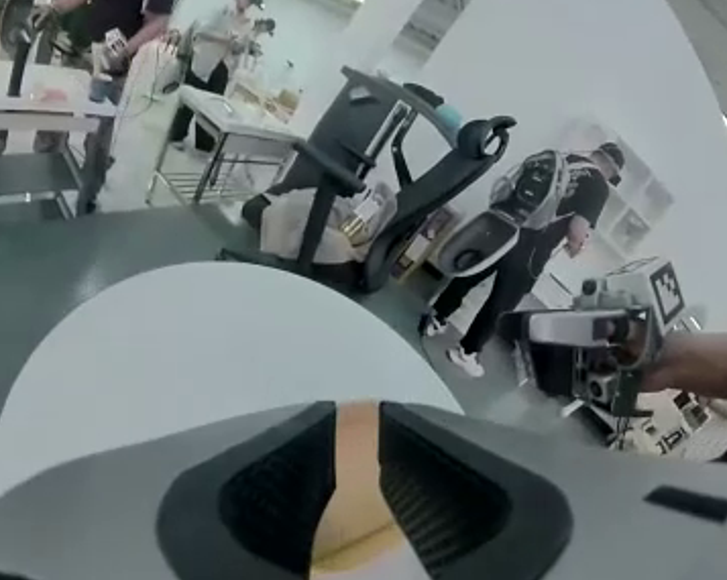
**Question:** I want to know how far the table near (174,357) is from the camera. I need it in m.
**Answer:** 0.26 m

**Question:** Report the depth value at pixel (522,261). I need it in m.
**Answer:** 1.64 m

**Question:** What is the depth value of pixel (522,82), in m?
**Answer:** 2.06 m

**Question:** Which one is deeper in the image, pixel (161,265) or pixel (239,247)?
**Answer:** pixel (239,247)

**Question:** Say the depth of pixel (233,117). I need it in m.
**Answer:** 1.40 m

